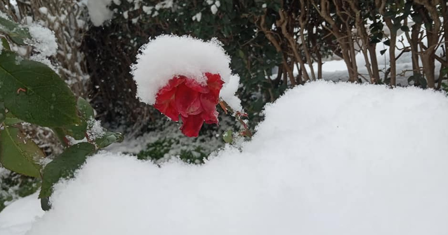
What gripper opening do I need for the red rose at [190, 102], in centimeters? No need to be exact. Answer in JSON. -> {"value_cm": 6}
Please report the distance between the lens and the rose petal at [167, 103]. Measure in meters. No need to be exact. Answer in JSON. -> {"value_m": 0.53}
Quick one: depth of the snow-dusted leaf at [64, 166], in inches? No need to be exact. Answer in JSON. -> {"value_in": 20}
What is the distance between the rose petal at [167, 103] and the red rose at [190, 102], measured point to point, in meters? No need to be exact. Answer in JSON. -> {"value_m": 0.02}
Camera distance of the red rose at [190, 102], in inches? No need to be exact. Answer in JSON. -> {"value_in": 21}
